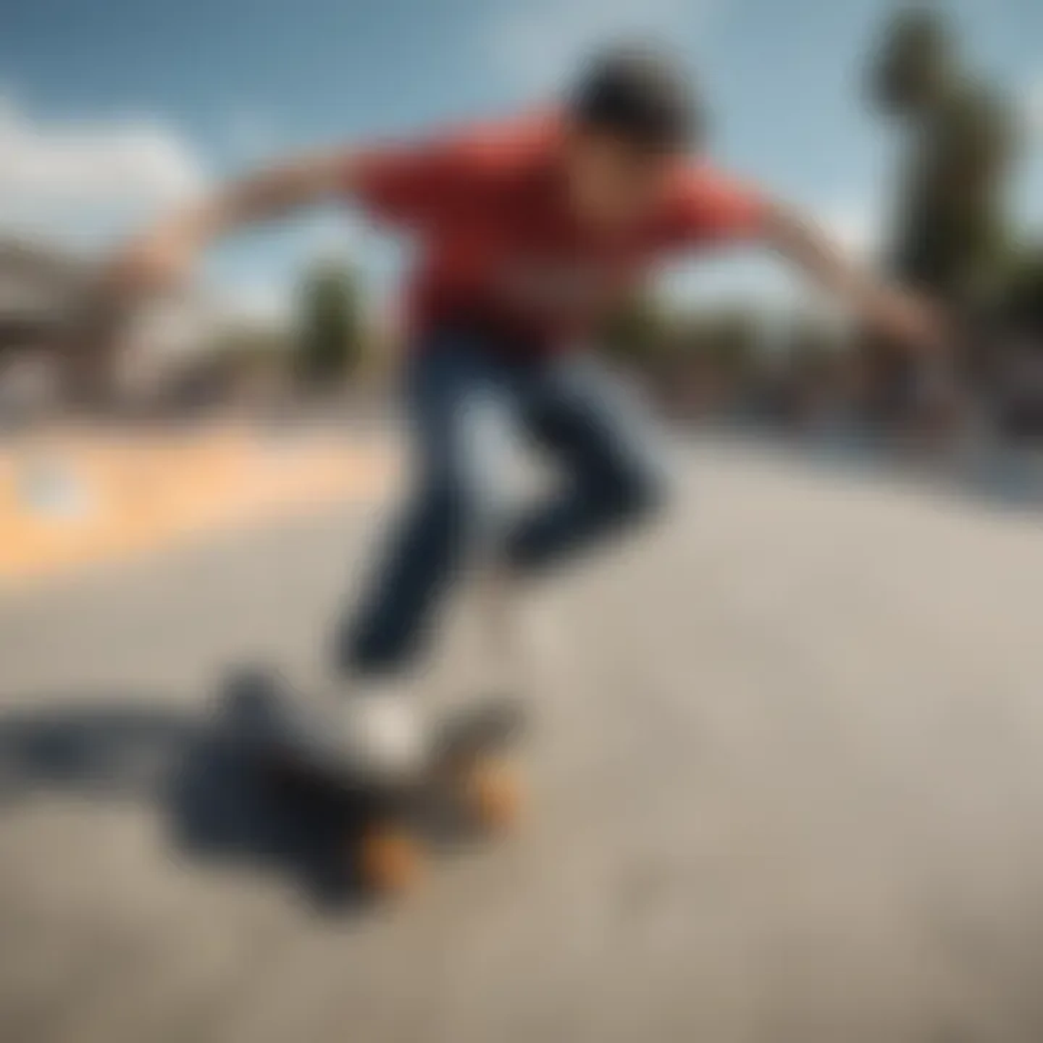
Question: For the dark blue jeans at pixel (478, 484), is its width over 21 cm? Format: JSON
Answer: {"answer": true}

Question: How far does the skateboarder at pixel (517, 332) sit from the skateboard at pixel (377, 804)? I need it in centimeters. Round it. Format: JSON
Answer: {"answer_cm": 97}

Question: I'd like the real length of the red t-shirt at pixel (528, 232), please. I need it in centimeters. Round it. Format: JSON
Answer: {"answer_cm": 72}

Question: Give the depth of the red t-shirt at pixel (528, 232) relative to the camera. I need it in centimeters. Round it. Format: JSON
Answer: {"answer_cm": 284}

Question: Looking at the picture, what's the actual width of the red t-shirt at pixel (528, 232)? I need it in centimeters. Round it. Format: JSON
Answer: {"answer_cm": 43}

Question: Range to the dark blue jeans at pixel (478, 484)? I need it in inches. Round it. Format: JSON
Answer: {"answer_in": 115}

